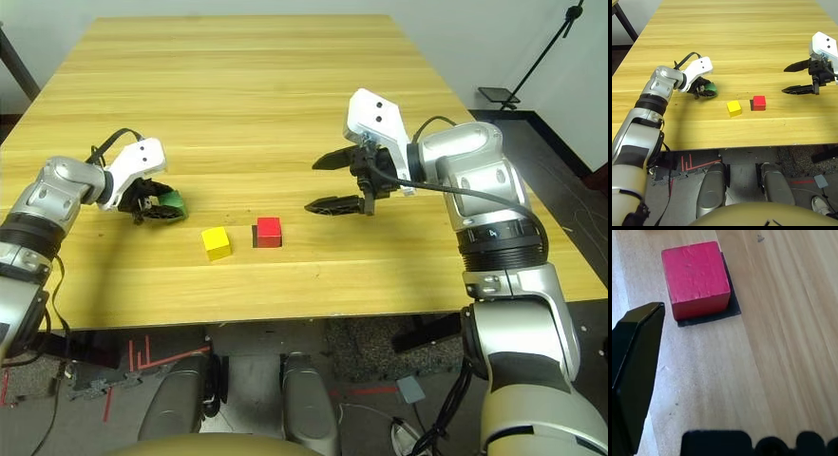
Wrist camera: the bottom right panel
Width-wise, the red block located at x=695, y=278 comes in at 0.039 m.
The distance from the camera to the red block located at x=695, y=278 comes out to 0.218 m.
